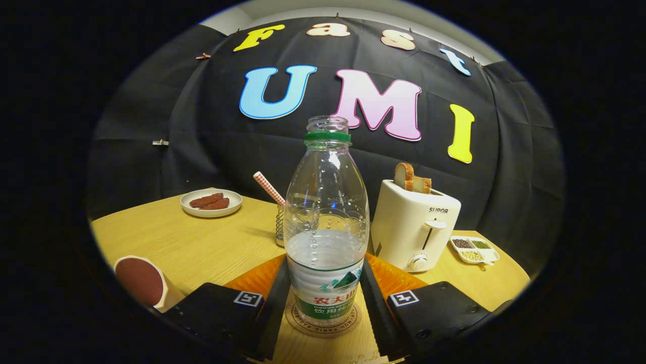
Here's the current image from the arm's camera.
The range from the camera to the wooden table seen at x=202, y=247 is 22 cm.
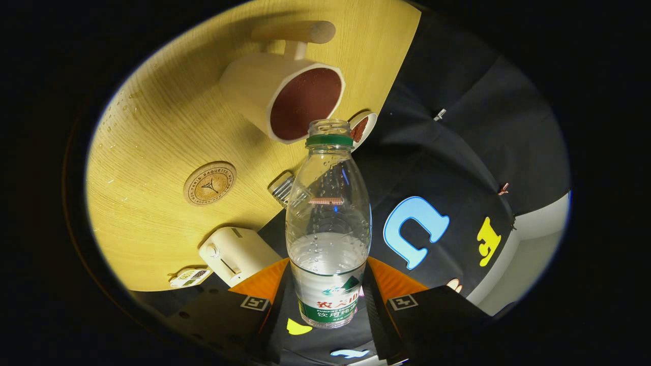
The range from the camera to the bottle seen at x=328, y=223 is 10 cm.
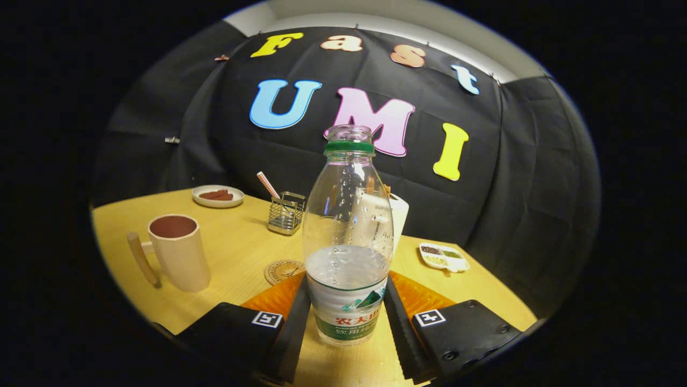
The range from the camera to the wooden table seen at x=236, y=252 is 28 cm.
